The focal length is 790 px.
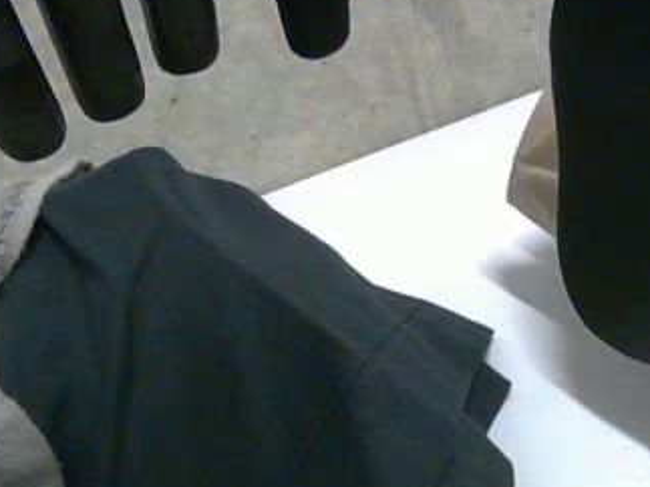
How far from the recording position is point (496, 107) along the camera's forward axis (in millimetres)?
708

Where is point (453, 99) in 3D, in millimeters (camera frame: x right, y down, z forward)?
(115, -129, 709)

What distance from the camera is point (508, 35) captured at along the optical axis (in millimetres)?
708

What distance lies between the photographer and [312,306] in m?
0.235

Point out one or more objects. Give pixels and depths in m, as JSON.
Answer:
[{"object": "black garment", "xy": [256, 449], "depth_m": 0.203}]

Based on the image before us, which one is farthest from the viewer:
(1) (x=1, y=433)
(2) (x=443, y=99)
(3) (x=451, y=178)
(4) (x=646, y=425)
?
(2) (x=443, y=99)

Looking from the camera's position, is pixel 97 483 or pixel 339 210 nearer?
pixel 97 483

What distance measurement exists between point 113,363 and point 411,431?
0.086 meters

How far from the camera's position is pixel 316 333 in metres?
0.225

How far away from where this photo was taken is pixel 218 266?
0.756 ft

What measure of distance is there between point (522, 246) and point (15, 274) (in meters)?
0.254

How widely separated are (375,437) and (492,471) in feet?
0.131

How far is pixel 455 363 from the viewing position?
0.267 meters

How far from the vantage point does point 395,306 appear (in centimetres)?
28.9

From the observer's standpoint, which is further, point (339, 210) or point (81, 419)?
point (339, 210)

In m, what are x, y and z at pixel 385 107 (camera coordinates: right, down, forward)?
(0.052, -0.119, 0.694)

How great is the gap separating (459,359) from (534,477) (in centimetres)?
4.7

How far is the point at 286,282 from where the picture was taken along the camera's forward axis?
240 millimetres
